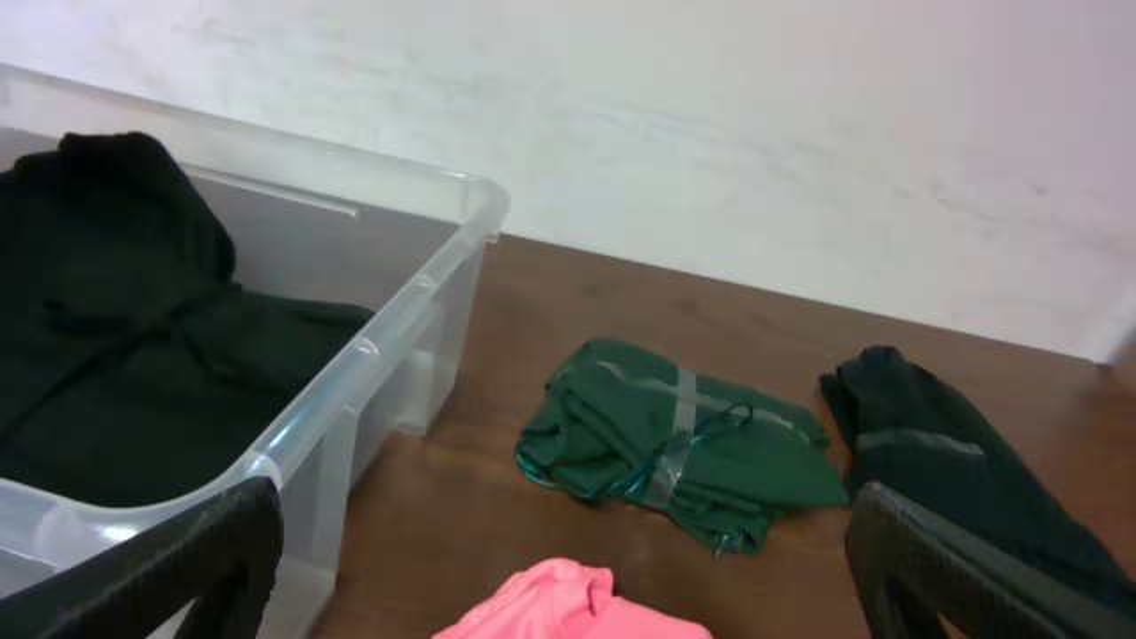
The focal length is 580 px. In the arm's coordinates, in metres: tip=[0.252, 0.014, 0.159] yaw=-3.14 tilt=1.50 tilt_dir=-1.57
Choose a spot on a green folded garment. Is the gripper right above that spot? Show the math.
Green folded garment: at (684, 444)
Going straight down, the gripper lands: below the image
Gap right in the image: about 0.081 m
Gap up in the image: about 0.177 m
Image right, in the arm's axes = (cos(yaw), sin(yaw)) = (cos(-3.14), sin(-3.14)) = (-1.000, -0.002)
Image up, in the arm's axes = (-sin(yaw), cos(yaw)) = (0.002, -1.000)
Move = gap right * image right + gap up * image up = 0.081 * (-1.000, -0.002) + 0.177 * (0.002, -1.000) = (-0.081, -0.177) m
Target = tip + move = (0.252, 0.014) + (-0.081, -0.177) = (0.171, -0.163) m
Length of the move = sqrt((-0.081)^2 + (-0.177)^2) = 0.195 m
Lined up (within 0.02 m)? 0.195 >= 0.02, so no
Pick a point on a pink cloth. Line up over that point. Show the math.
Pink cloth: at (551, 600)
Going straight down, the gripper lands: below the image
Gap right in the image: about 0.012 m
Gap up in the image: about 0.083 m
Image right, in the arm's axes = (cos(yaw), sin(yaw)) = (cos(-3.14), sin(-3.14)) = (-1.000, -0.002)
Image up, in the arm's axes = (-sin(yaw), cos(yaw)) = (0.002, -1.000)
Move = gap right * image right + gap up * image up = 0.012 * (-1.000, -0.002) + 0.083 * (0.002, -1.000) = (-0.012, -0.083) m
Target = tip + move = (0.252, 0.014) + (-0.012, -0.083) = (0.240, -0.069) m
Length of the move = sqrt((-0.012)^2 + (-0.083)^2) = 0.084 m
Lined up before the move (within 0.02 m)? 0.084 >= 0.02, so no
